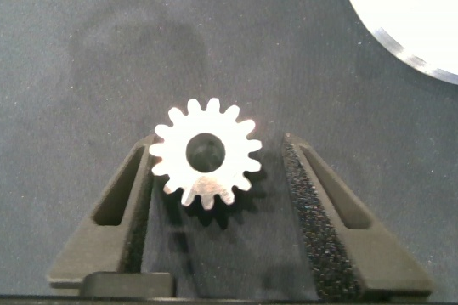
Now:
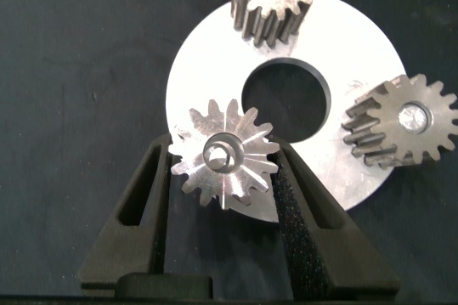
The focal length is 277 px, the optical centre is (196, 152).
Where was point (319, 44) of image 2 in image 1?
out of view
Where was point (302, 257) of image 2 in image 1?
on the gripper
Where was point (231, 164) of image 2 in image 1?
moved
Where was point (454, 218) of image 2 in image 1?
out of view
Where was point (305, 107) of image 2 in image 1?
out of view
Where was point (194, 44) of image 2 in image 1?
out of view
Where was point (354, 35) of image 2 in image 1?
out of view
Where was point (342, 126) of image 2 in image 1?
out of view
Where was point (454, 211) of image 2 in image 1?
out of view
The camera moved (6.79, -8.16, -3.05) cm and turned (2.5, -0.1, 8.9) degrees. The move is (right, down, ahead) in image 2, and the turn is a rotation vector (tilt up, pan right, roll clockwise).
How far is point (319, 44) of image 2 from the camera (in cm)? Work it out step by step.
Match in image 1: out of view, so can't triangulate
Depth ≈ 16.1 cm
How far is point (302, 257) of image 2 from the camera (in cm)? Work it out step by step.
Match in image 1: it moves with the camera, so can't triangulate
Depth ≈ 8.2 cm
